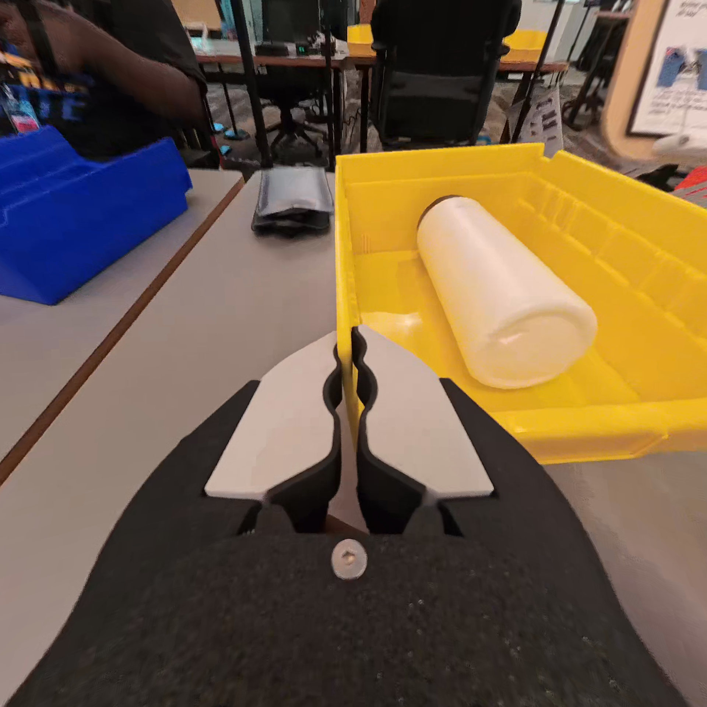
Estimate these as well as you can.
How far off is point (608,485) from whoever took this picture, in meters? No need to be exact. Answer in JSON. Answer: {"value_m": 0.22}
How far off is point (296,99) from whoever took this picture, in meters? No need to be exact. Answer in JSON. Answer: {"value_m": 2.25}
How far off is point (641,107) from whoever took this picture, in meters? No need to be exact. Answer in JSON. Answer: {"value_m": 0.33}
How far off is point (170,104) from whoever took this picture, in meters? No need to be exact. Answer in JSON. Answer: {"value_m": 0.71}
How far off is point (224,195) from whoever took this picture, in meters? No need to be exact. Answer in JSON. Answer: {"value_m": 0.53}
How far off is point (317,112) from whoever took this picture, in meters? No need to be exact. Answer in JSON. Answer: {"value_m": 2.71}
